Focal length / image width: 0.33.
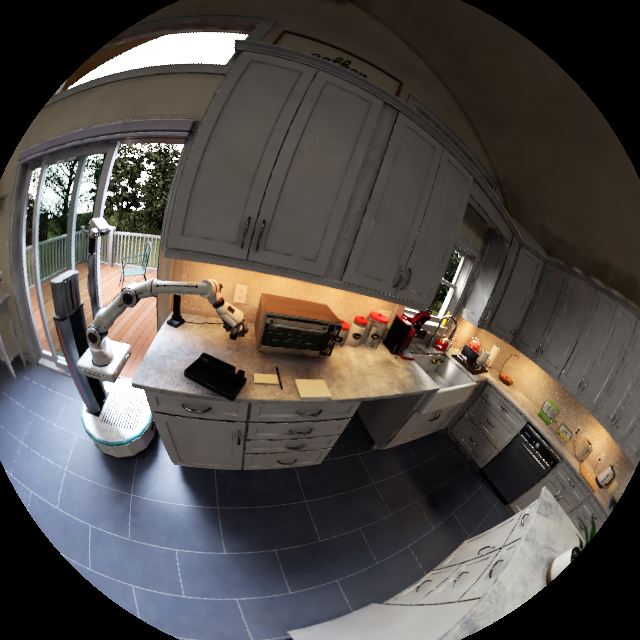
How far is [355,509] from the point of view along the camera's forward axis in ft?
3.600

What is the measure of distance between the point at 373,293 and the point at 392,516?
1696 mm

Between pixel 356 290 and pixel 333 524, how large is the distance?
157.2 cm

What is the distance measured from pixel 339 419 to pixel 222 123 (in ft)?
5.094

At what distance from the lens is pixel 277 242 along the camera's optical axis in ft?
2.813

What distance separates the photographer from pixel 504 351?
2000 millimetres

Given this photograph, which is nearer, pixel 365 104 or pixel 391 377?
pixel 365 104

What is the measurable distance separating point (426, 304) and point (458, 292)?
974 mm

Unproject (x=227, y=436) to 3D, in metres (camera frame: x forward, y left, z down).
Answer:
(0.898, 0.476, 0.600)

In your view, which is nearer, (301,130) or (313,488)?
(301,130)

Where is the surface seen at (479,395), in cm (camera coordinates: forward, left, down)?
(179.5, -180.3, 85.4)

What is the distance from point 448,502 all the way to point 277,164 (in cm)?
274.5

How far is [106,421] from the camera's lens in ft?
2.476

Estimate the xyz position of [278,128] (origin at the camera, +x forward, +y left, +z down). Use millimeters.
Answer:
(602, 171, -790)

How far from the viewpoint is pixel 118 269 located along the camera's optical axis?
3178 millimetres

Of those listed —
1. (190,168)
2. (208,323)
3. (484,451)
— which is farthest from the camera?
(484,451)

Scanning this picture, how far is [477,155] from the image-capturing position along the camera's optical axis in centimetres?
118.3

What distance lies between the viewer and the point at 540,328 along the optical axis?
4.553 feet

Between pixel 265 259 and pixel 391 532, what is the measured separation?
1.987 metres

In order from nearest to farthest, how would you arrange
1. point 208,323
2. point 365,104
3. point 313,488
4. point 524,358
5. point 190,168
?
point 190,168 < point 365,104 < point 208,323 < point 313,488 < point 524,358

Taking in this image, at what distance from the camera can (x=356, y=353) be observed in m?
1.406

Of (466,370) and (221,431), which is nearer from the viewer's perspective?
(221,431)

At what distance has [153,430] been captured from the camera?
1016 mm
